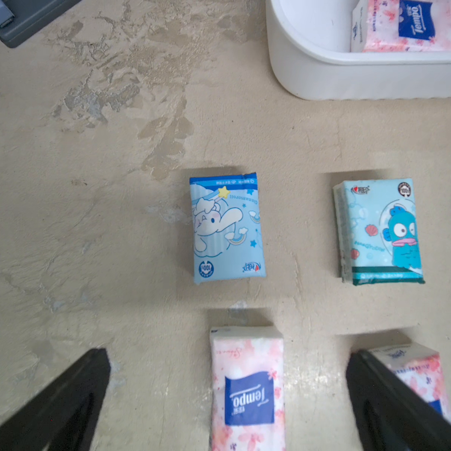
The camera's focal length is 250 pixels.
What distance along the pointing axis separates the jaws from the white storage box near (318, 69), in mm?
The white storage box near (318, 69) is 126 millimetres ahead.
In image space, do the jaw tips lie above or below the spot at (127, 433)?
The jaw tips appear above the spot at (127, 433) in the shot.
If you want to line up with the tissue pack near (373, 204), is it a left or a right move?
Right!
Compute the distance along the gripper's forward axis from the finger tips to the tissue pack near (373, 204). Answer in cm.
About 10.6 centimetres along the axis.
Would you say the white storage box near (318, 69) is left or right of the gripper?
Looks like right.
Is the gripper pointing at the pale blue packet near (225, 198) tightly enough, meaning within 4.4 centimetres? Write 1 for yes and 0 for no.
1
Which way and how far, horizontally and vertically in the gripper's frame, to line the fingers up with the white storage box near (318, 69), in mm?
The alignment correction needed for the white storage box near (318, 69) in the tool frame is 58 millimetres right and 95 millimetres up.
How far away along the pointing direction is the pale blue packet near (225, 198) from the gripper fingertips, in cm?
10.6 centimetres forward.
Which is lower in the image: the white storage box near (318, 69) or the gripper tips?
The gripper tips are lower in the image.
